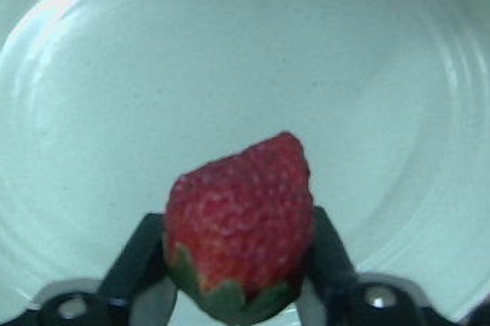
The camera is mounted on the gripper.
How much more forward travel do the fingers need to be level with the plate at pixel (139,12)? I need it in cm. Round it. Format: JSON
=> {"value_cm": 4}
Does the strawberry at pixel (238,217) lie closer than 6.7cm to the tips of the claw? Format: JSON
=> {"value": true}
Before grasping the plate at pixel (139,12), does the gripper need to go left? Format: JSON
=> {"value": true}
